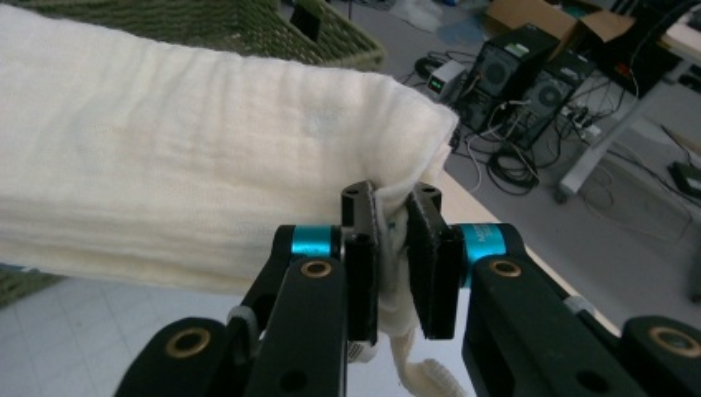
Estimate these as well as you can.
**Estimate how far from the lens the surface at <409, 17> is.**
2.236 metres

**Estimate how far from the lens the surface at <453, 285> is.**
0.077 metres

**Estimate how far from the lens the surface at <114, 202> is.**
0.115 metres

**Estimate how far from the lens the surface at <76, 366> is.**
0.227 metres

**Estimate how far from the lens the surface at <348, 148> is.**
0.128 metres

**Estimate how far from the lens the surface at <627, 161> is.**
1.715 metres

